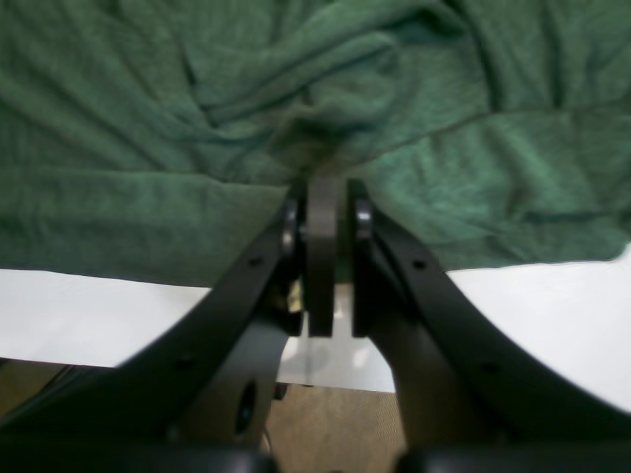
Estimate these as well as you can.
Can you measure the surface at (238,149) to the surface at (38,290)?
=> 6.2 inches
How far away from the viewer does the surface at (231,228) sit?
=> 7.5 inches
farther from camera: the surface at (38,290) or the surface at (535,136)?
=> the surface at (38,290)
Determine the distance from the surface at (560,338) to the surface at (256,86).
=> 8.5 inches
What's the camera's distance to the surface at (272,58)?
=> 6.9 inches
Distance from camera to the surface at (256,86): does it exceed 6 inches?
=> yes
How far is the surface at (272,58) located from the surface at (231,228)?
=> 3.4 inches
What distance is the surface at (238,149) from the camera at?
=> 7.5 inches
